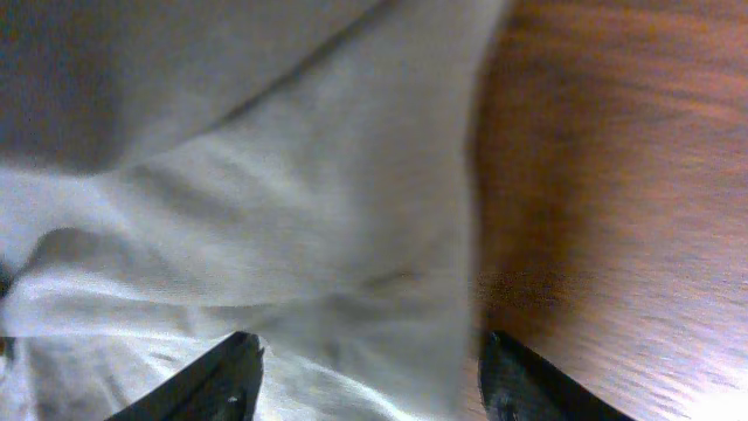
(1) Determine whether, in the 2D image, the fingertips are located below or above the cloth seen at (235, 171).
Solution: Below.
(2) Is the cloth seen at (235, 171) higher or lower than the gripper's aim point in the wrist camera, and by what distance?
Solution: Up 32 millimeters.
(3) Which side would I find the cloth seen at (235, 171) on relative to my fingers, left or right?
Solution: Left.
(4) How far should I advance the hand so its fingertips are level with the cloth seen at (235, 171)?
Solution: 41 millimeters.
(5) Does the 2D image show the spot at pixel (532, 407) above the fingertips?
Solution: No.
